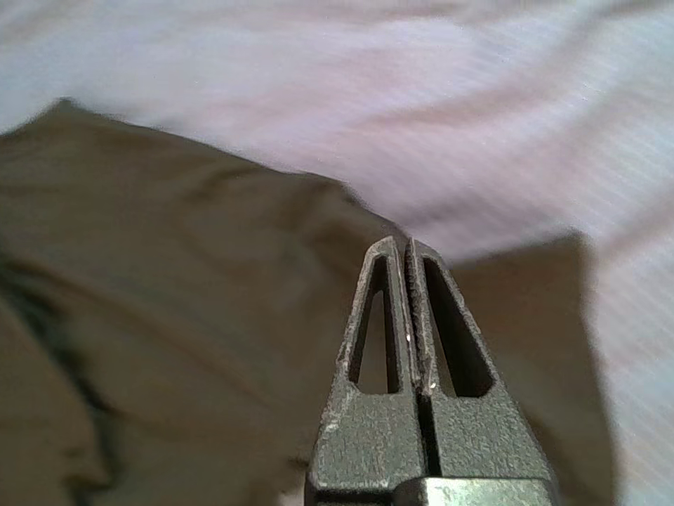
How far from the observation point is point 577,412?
233 millimetres

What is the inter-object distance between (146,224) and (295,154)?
11.0 cm

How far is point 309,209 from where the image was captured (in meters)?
0.281

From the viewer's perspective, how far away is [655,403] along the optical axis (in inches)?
8.91

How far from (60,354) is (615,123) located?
1.243 feet

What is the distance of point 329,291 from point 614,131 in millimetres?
188

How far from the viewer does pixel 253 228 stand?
29.0 cm

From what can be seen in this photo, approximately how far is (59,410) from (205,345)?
0.353ft

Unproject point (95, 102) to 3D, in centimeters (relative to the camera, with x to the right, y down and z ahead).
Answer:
(-16.9, -10.5, 32.6)

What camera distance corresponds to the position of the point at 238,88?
30.4 centimetres

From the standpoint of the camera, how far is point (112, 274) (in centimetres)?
31.0

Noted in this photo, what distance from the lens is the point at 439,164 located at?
0.269 meters

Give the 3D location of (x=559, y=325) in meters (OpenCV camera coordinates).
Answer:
(0.122, 0.039, 0.239)

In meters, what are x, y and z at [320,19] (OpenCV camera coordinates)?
(-0.010, -0.152, 0.295)

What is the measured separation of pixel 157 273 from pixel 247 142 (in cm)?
10.4

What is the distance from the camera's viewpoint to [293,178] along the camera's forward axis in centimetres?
28.6

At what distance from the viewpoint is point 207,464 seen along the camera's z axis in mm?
277

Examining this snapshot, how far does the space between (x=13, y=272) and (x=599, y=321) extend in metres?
0.384
